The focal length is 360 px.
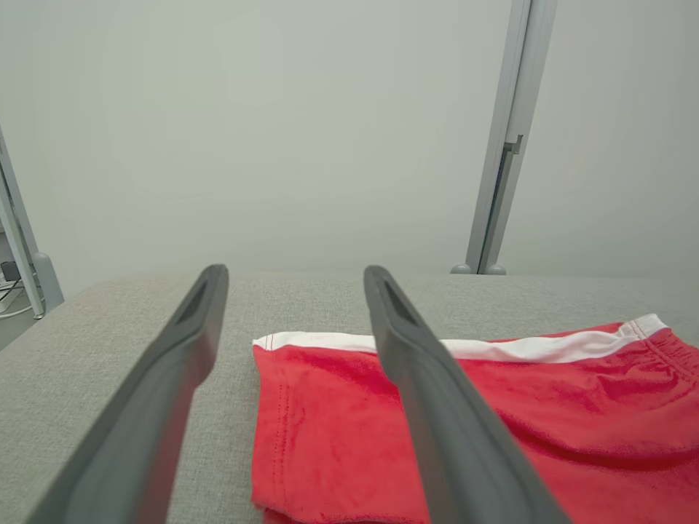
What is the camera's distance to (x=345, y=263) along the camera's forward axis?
2.566 feet

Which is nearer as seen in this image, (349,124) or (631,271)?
(349,124)

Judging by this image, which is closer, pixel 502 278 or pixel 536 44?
pixel 502 278

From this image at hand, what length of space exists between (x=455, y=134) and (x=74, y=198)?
79.8 cm

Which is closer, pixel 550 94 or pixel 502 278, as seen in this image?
pixel 502 278

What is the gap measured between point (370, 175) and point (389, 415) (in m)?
0.530

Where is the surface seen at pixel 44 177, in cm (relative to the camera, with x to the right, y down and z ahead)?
(-65.8, -18.4, 68.1)

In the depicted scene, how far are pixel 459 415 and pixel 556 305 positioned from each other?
39.5 centimetres

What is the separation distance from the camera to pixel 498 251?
77.7 centimetres

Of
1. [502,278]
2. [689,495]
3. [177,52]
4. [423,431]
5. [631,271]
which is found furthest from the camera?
[631,271]

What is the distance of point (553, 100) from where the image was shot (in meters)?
0.644

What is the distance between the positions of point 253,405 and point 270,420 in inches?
2.16

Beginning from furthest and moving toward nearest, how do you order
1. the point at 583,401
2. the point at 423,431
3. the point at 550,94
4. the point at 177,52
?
the point at 550,94 > the point at 177,52 > the point at 583,401 > the point at 423,431

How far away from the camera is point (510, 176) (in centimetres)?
70.6

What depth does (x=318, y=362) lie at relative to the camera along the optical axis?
0.889 ft

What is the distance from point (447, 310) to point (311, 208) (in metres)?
0.414

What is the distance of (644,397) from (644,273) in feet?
2.312

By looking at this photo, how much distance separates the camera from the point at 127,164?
2.211ft

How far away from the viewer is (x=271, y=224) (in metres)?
0.739

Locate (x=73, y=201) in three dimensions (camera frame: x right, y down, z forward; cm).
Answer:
(-60.5, -13.4, 70.6)

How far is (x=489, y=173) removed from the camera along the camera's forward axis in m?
0.703

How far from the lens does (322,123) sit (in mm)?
650

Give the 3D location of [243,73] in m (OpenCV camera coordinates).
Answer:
(-0.188, -0.339, 0.607)
